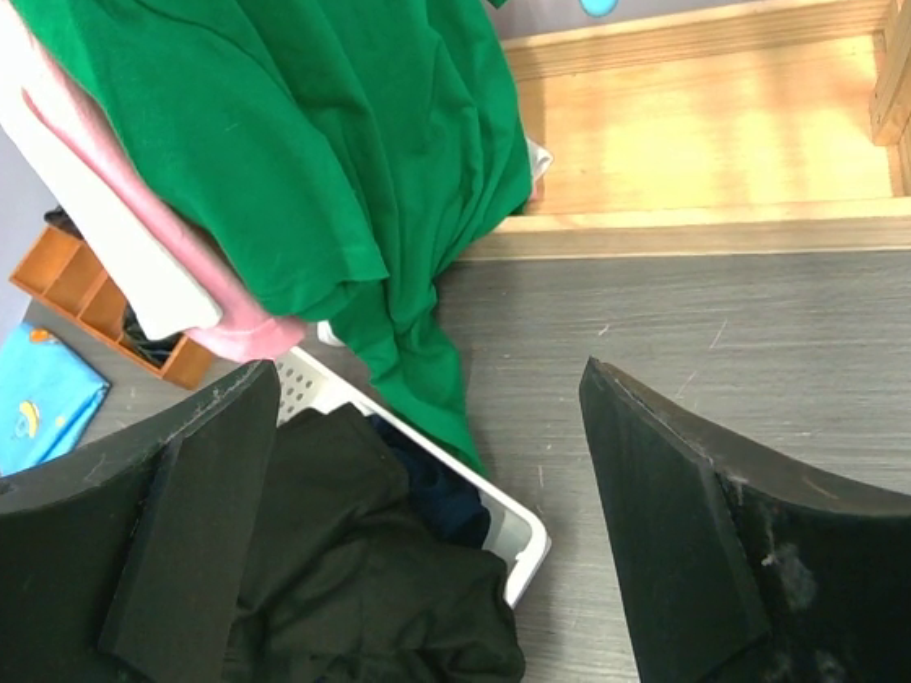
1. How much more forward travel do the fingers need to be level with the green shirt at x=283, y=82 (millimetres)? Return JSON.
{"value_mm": 215}
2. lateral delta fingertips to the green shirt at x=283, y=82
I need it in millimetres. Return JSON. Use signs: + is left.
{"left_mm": 77}
